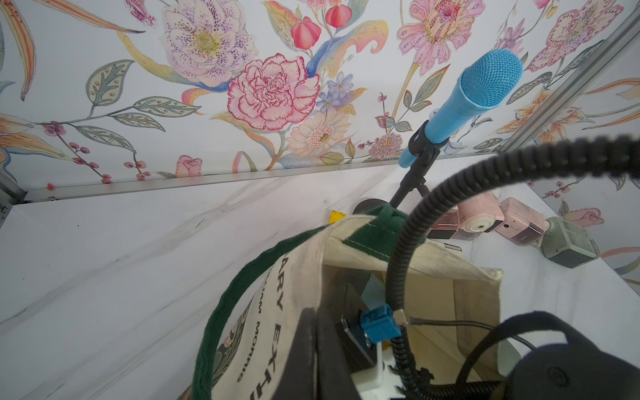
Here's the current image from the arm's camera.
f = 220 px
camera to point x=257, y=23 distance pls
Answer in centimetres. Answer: 30.1 centimetres
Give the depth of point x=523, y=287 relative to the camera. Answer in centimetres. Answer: 42.7 centimetres
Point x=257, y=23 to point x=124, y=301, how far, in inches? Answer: 15.5 inches
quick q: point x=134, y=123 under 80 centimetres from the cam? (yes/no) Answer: Yes
